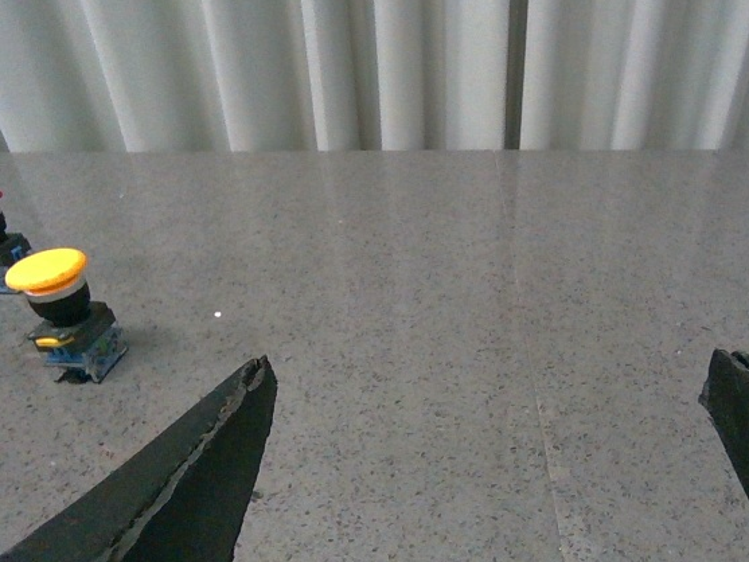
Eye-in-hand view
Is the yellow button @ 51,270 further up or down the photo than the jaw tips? up
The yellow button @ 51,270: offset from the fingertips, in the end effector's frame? left: 8.5 in; down: 3.4 in; forward: 6.7 in
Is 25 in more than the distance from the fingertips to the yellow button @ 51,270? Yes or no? yes
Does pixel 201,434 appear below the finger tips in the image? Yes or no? yes
